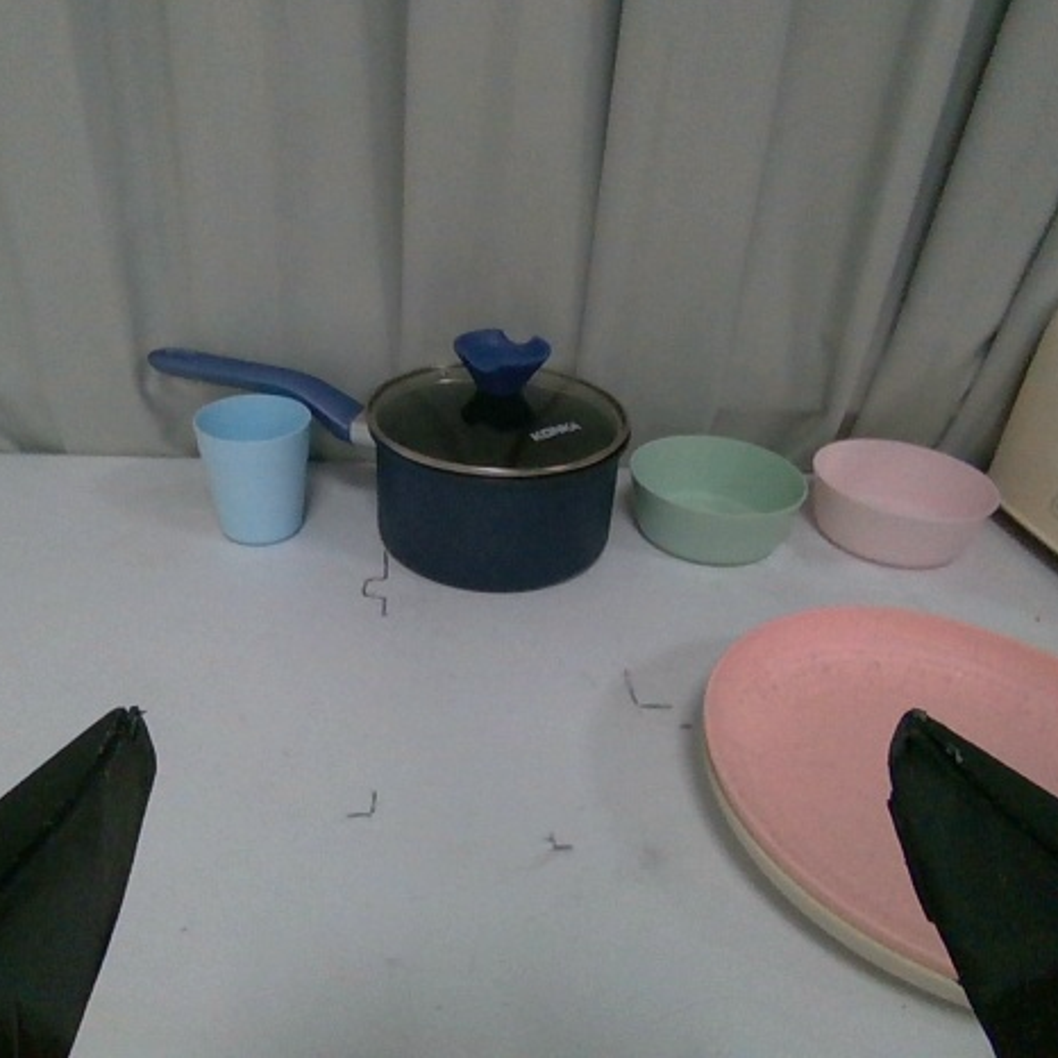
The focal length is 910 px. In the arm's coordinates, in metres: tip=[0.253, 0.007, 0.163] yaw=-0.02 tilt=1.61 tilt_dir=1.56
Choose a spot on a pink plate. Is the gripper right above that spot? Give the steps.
Pink plate: pixel (852, 741)
Spot straight below the gripper: below the picture
Offset right in the picture ≈ 0.216 m
Offset up in the picture ≈ 0.270 m
Picture right, in the arm's axes = (cos(yaw), sin(yaw)) = (cos(-0.02), sin(-0.02)) = (1.000, -0.020)
Picture up, in the arm's axes = (-sin(yaw), cos(yaw)) = (0.020, 1.000)
Move = offset right · picture right + offset up · picture up = 0.216 · (1.000, -0.020) + 0.270 · (0.020, 1.000) = (0.221, 0.266) m
New position = tip + move = (0.253, 0.007) + (0.221, 0.266) = (0.474, 0.273) m
Distance to move = √(0.221² + 0.266²) = 0.346 m
Lined up (within 0.02 m)? 0.346 ≥ 0.02, so no
